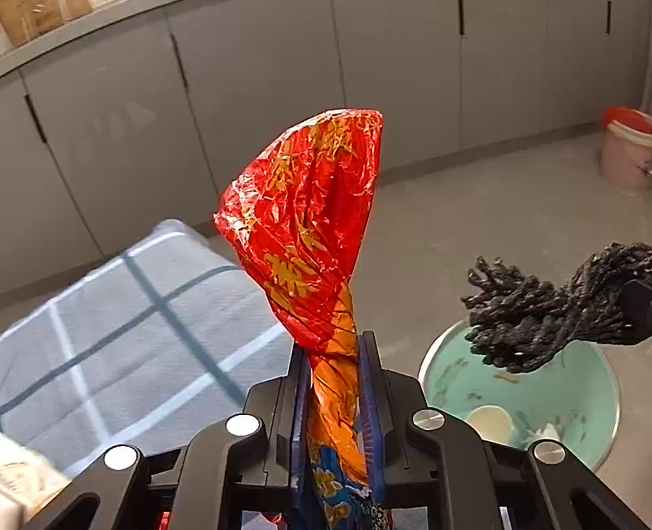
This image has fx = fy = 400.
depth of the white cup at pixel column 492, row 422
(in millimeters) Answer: Its depth is about 412 mm.
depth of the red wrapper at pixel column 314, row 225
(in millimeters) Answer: Its depth is about 94 mm.
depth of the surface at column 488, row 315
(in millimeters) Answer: Its depth is about 150 mm.
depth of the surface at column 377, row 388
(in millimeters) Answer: Its depth is about 86 mm.
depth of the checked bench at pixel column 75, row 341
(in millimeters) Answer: Its depth is about 327 mm.
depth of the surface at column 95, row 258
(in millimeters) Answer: Its depth is about 1133 mm.
